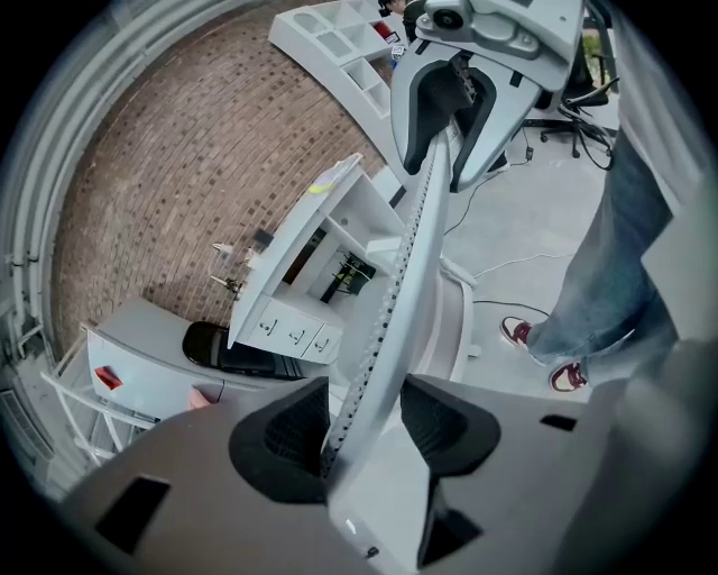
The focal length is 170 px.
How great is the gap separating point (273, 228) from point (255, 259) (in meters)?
0.31

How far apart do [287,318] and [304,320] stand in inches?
4.13

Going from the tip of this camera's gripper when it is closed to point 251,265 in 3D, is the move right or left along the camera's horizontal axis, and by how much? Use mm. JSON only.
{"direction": "left", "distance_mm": 720}

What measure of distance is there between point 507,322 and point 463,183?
2.519ft

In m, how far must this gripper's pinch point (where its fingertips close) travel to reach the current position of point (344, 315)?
1.28

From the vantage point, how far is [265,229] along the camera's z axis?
1.11m

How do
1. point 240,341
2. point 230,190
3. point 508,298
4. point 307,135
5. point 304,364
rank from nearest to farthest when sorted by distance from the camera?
point 508,298
point 240,341
point 230,190
point 307,135
point 304,364

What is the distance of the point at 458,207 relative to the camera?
3.547 feet

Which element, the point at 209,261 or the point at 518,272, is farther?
the point at 209,261

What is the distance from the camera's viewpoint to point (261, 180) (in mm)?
962

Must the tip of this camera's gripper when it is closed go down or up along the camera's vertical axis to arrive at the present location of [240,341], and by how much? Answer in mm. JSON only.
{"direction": "down", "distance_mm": 232}

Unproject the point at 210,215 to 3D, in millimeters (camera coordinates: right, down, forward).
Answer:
(-1024, -502, 860)

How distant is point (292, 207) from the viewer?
1.16 metres

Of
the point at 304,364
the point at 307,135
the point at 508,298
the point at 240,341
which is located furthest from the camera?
the point at 304,364

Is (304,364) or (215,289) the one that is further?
(304,364)

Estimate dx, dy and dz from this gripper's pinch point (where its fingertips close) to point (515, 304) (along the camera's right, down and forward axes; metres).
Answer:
(0.724, 0.021, 0.534)

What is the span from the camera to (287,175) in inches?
41.03

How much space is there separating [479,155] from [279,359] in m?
1.46

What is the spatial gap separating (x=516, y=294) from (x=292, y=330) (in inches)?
47.90

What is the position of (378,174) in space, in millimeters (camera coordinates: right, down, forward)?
(154, -1067, 1393)

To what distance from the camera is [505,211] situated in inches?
32.74

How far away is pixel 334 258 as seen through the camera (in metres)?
1.41

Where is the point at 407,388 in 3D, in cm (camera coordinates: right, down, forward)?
(2.9, 6.3, 9.7)

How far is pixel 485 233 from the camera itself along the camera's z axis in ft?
2.88

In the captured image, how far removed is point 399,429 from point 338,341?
2.225ft

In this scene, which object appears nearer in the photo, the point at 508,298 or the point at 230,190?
the point at 508,298

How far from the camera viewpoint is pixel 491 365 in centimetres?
61.1
